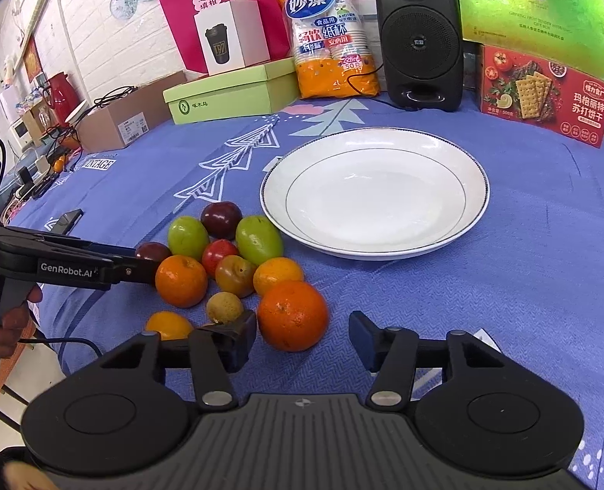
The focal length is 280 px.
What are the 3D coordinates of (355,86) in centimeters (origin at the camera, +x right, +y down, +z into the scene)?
(8.9, -26.6, 42.5)

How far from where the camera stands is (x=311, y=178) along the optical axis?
0.937 feet

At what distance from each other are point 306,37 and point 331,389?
501mm

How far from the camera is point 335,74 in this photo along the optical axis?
1.389ft

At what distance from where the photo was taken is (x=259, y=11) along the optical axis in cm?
43.4

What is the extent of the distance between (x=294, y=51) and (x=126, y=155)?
0.396m

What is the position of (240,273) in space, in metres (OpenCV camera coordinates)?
(-0.042, 0.019, 0.192)

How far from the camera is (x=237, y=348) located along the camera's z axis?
0.094 meters

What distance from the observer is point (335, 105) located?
43.8 cm

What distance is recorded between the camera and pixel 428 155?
267 mm

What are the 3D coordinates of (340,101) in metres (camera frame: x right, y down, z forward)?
(0.065, -0.246, 0.448)

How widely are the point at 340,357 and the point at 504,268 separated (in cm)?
13.2

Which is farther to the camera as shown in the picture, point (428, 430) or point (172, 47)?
point (172, 47)

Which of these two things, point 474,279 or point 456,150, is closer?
point 474,279

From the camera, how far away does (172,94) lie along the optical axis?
0.511m

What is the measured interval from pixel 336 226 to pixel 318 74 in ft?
1.119

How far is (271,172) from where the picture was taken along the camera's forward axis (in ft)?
0.894

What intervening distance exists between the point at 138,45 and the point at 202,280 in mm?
869

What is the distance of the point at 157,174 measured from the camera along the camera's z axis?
38.0 cm

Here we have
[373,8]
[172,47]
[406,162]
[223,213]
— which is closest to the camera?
[223,213]

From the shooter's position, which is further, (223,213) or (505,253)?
(223,213)

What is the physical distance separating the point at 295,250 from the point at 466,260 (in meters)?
0.130

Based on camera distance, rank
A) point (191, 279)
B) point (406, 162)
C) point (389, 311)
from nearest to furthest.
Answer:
point (389, 311)
point (191, 279)
point (406, 162)
